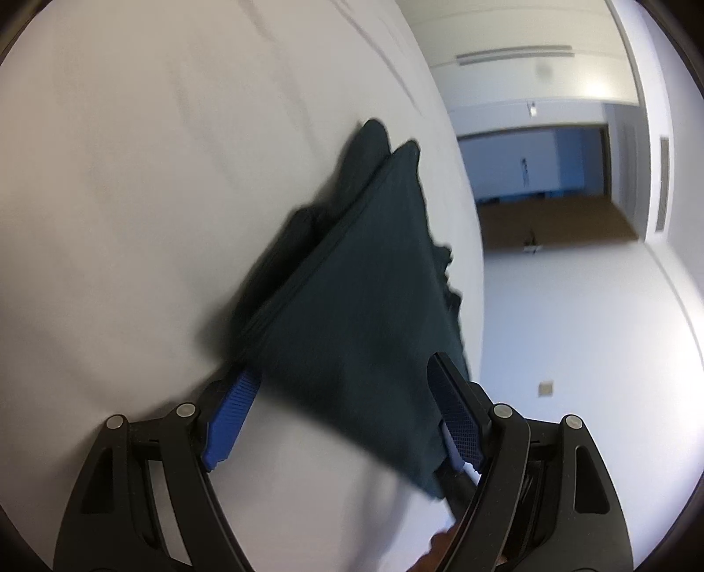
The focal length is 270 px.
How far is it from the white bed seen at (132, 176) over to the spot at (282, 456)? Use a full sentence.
The actual distance between the white bed seen at (132, 176) and the spot at (282, 456) is close to 143 mm.
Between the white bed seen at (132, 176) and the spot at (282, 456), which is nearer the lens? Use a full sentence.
Of the spot at (282, 456) and the white bed seen at (132, 176), the lower depth value goes to the white bed seen at (132, 176).
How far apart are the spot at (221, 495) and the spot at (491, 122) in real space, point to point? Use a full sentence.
Between the spot at (221, 495) and the spot at (491, 122), the distance is 3012 mm.
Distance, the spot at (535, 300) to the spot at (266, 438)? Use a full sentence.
The Euclidean distance from the spot at (535, 300) to the spot at (266, 438) measures 2289 mm.
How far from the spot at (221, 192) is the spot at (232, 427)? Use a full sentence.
Measured point to point, the spot at (232, 427) and the spot at (221, 192) are 94 mm apart.
